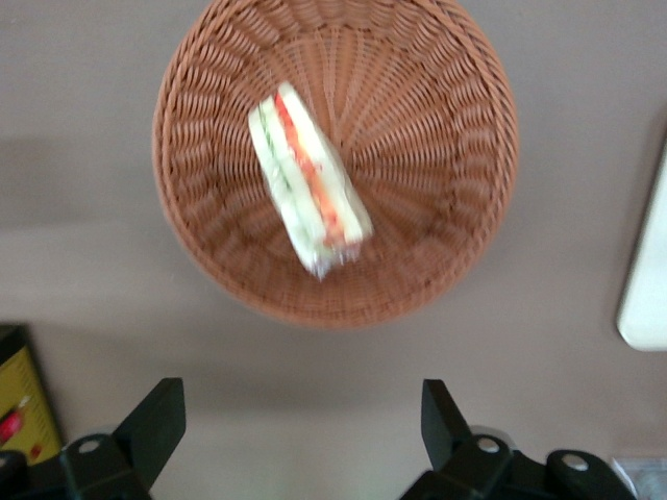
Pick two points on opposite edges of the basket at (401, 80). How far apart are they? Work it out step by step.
Real size ≈ 29.0 cm
Edges: (154, 164), (516, 164)
Size in the image = 516 - 154 = 362 px
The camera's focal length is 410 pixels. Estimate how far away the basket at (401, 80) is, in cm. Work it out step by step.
Distance = focal length × real size / size in the image = 410 × 29.0 / 362 = 32.8 cm
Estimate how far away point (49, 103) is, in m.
0.359
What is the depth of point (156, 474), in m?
0.127
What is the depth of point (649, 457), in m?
0.517
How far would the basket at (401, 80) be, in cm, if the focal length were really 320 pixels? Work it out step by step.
Distance = focal length × real size / size in the image = 320 × 29.0 / 362 = 25.6 cm
